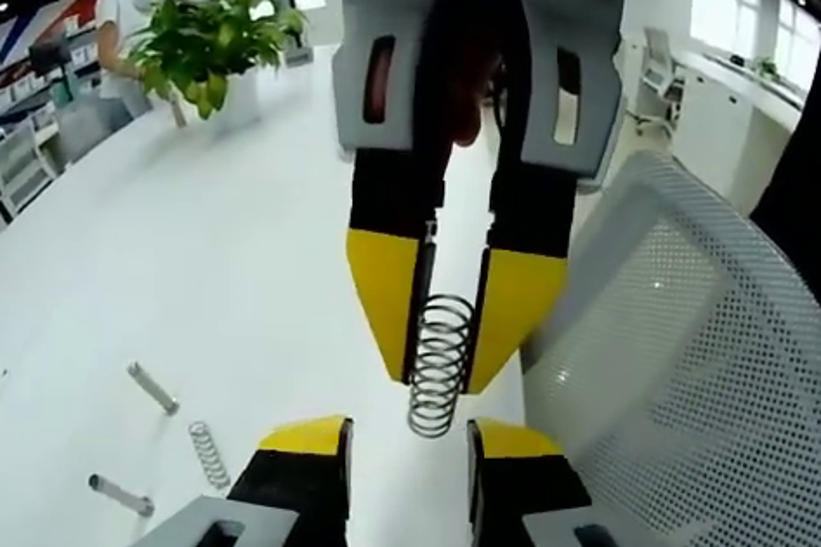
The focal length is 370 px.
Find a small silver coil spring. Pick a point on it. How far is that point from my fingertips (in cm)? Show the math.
Where the fingertips would meet: at (425, 424), depth: about 11.6 cm
Small silver coil spring: at (438, 367), depth: about 10.5 cm
Ahead = object depth - fingertip depth = 10.5 - 11.6 = -1.1 cm
Right of the fingertips: about 0.3 cm
Down from the fingertips: about -2.5 cm
Straight-line distance = sqrt(ahead^2 + right^2 + down^2) = sqrt((-1.1)^2 + 0.3^2 + (-2.5)^2) = 2.7 cm
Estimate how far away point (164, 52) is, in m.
0.500
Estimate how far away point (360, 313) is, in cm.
30.5
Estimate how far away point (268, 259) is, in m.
0.363
